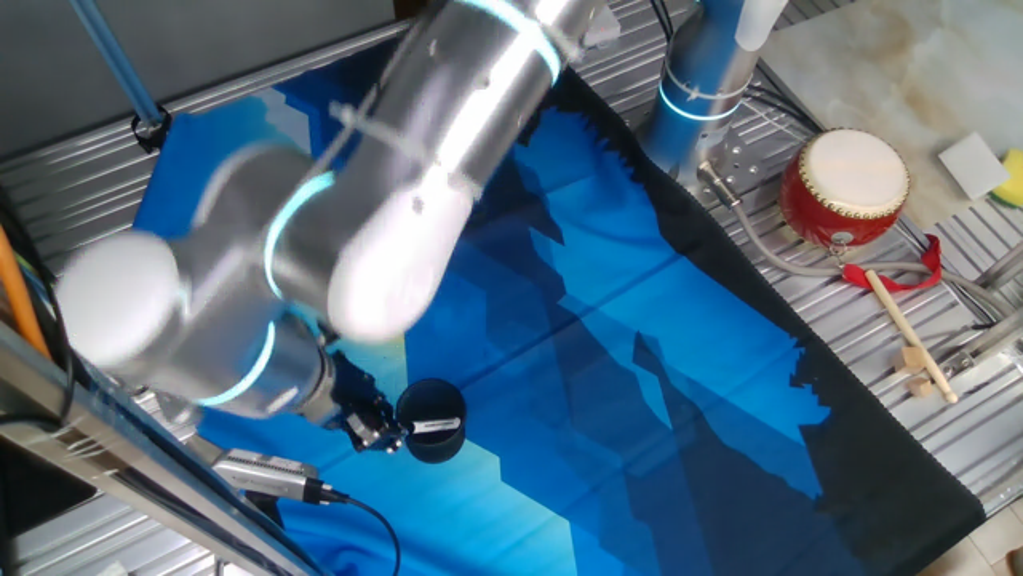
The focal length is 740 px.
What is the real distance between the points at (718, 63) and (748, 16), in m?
0.094
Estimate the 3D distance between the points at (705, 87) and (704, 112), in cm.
5.0
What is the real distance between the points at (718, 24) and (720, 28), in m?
0.005
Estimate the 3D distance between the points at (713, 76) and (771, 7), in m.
0.130
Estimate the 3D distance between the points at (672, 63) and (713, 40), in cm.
9.1
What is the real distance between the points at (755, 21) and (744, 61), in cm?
8.6
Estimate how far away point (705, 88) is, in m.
1.031
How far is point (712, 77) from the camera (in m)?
1.012
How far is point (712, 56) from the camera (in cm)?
98.4
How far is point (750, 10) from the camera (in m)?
0.890
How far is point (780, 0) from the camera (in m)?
0.910
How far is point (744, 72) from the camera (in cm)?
101.4
